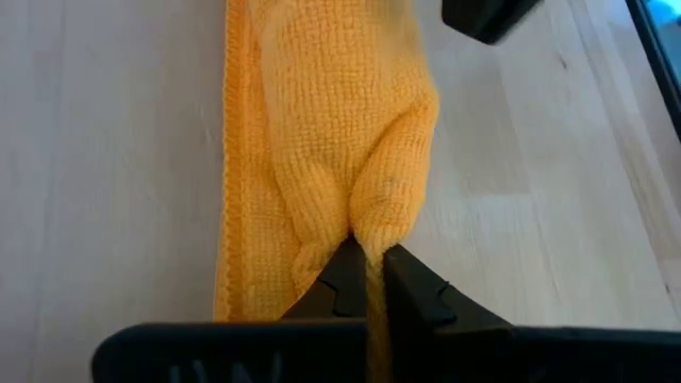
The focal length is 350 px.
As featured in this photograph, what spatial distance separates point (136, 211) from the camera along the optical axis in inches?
3.60

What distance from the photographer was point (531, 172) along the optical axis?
0.549 feet

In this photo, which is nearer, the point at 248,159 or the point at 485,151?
the point at 248,159

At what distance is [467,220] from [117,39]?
0.14 meters

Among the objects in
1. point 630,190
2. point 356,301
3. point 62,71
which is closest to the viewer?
point 356,301

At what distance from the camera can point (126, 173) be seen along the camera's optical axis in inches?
3.64

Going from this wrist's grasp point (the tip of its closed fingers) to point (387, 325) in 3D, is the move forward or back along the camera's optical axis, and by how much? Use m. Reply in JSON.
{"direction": "back", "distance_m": 0.023}

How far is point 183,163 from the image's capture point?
0.10 metres

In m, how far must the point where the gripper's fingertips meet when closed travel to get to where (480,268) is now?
0.06

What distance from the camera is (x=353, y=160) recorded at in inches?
3.94

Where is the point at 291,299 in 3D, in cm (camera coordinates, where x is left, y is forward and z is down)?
(1.5, 9.6, 2.9)

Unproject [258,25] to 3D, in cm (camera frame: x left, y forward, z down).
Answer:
(2.7, 10.8, -5.4)

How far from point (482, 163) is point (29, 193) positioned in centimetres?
15.7

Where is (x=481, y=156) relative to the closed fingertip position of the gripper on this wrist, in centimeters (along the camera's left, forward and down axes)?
(-5.2, 4.5, -3.6)

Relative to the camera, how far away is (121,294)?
8.5cm

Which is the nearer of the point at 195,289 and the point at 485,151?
the point at 195,289

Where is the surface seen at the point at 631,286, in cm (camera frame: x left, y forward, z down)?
(-15.2, 18.0, 4.9)

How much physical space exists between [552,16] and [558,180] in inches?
4.55

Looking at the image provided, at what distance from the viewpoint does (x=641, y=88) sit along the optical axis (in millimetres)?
245

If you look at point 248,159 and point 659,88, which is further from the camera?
point 659,88

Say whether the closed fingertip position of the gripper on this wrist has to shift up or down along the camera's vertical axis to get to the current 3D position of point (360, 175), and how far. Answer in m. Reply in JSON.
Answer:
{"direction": "up", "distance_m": 0.025}

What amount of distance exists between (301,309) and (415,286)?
2.4 cm

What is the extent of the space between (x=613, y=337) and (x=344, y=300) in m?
0.04

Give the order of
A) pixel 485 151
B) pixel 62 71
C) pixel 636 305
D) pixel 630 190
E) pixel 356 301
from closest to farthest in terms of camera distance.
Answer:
pixel 356 301, pixel 62 71, pixel 485 151, pixel 636 305, pixel 630 190

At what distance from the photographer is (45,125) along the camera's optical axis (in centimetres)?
8.7

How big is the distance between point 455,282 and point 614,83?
202mm

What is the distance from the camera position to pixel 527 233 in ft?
0.51
